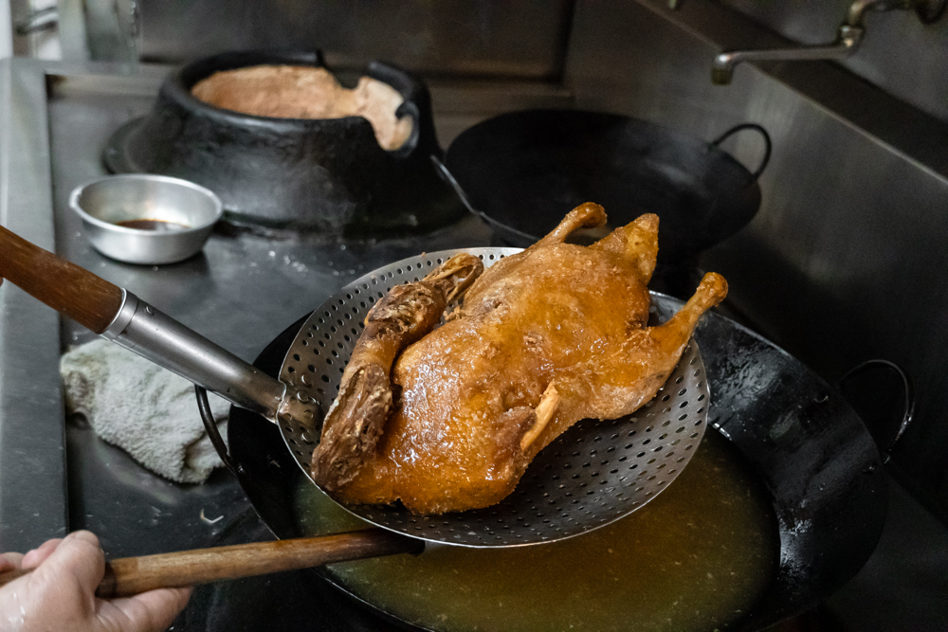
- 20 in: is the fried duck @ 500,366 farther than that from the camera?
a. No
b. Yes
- b.
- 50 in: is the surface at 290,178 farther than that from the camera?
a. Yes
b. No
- b.
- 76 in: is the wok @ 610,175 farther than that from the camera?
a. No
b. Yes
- a.
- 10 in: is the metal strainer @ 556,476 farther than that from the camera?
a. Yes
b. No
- a.
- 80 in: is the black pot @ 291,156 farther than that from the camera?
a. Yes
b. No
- b.
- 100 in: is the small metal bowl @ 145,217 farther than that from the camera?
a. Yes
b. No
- b.
